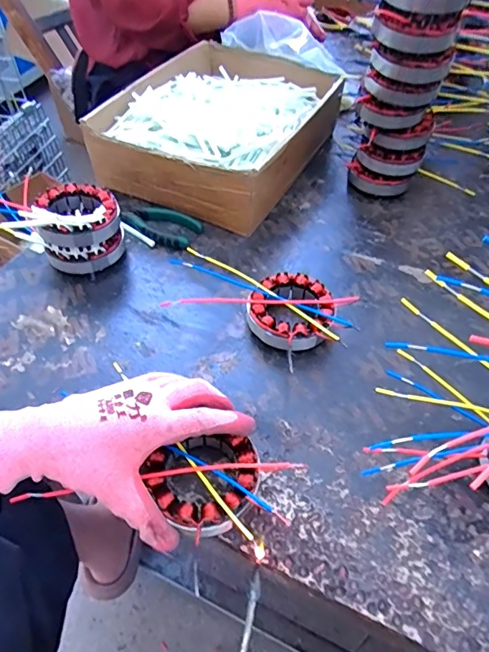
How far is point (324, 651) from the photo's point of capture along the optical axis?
63.4cm

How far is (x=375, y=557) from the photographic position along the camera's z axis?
0.34m

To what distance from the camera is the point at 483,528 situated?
352mm

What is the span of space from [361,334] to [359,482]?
0.16 metres

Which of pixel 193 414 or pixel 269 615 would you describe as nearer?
pixel 193 414

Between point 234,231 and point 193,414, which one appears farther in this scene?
point 234,231

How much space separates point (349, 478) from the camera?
14.82 inches

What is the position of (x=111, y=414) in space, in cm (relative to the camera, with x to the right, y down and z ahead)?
(-9.1, 6.0, 31.8)

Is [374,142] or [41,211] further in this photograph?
[374,142]

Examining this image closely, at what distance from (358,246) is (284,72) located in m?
0.35

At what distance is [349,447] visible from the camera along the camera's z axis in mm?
396

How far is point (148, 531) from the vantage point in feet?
1.05

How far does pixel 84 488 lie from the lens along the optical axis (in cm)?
30.5

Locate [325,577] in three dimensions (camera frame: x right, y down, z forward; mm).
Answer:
(57, 177, 329)

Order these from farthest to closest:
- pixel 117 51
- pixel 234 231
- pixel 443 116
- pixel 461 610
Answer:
pixel 117 51 > pixel 443 116 > pixel 234 231 > pixel 461 610

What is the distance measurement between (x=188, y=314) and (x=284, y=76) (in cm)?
46.7

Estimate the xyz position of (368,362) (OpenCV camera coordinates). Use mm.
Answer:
(121, 36, 454)

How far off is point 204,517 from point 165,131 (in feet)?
1.46

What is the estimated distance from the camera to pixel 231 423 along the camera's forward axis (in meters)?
0.34

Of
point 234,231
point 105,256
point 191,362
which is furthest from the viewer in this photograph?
point 234,231

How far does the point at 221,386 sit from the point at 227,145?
0.965ft

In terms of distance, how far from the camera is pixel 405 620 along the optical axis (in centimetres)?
31.2

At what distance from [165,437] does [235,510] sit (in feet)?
0.24
